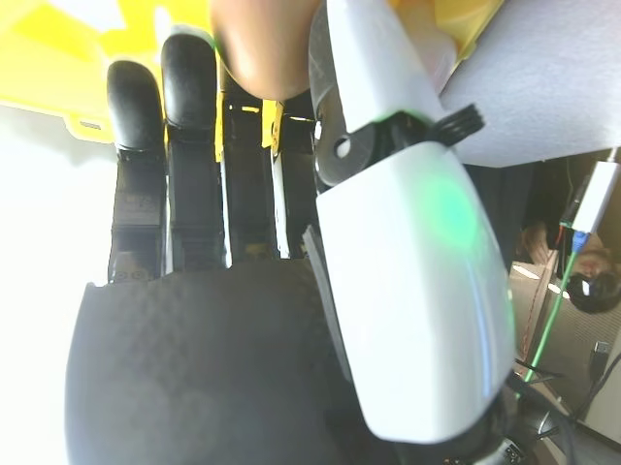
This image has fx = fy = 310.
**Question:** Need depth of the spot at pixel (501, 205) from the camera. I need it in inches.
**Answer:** Close to 30 in.

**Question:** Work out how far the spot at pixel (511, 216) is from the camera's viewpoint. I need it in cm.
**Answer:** It's 78 cm away.

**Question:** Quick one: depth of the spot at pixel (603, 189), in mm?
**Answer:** Estimated at 319 mm.

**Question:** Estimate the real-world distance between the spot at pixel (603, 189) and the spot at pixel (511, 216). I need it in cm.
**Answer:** About 51 cm, straight-line.

